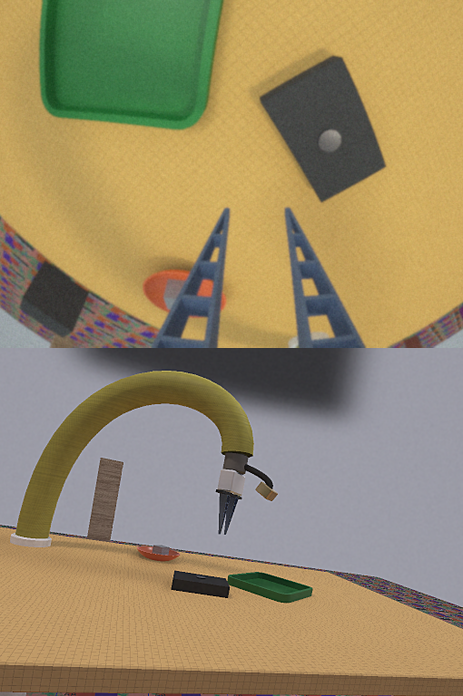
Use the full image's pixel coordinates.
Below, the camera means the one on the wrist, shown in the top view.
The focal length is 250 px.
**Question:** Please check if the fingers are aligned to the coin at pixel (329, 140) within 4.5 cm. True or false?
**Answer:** False.

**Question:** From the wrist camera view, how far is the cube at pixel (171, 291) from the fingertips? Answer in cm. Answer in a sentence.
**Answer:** The distance from the fingertips to the cube at pixel (171, 291) is 26.0 cm.

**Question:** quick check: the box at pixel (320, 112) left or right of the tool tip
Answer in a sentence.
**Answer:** With the gripper as reference, the box at pixel (320, 112) sits to the right.

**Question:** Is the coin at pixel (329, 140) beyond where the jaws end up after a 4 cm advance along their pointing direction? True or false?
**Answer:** True.

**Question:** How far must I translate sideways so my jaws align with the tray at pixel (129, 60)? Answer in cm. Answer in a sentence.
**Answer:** Lining my fingers up with the tray at pixel (129, 60) takes a sideways move of 11.3 cm to the left.

